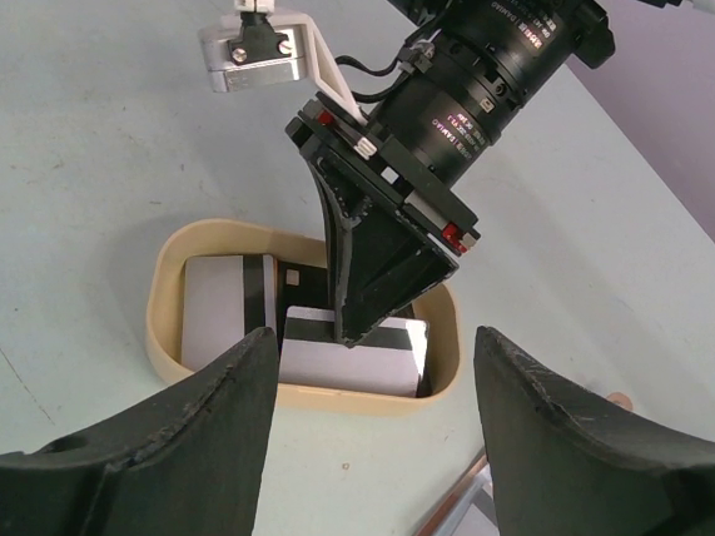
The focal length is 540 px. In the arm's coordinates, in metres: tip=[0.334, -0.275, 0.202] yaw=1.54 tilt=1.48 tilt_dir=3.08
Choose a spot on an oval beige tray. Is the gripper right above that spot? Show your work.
Oval beige tray: at (213, 236)
Spot straight below the gripper: (246, 484)
Gap right in the image ≈ -0.045 m
Gap up in the image ≈ 0.134 m
Image right, in the arm's axes = (cos(yaw), sin(yaw)) = (cos(1.54), sin(1.54)) = (0.031, 1.000)
Image up, in the arm's axes = (-sin(yaw), cos(yaw)) = (-1.000, 0.031)
Move = gap right × image right + gap up × image up = -0.045 × (0.031, 1.000) + 0.134 × (-1.000, 0.031) = (-0.135, -0.041) m
Target = tip + move = (0.334, -0.275) + (-0.135, -0.041) = (0.199, -0.316) m
Distance to move = √((-0.135)² + (-0.041)²) = 0.141 m
Lined up (within 0.02 m)? 0.141 ≥ 0.02, so no
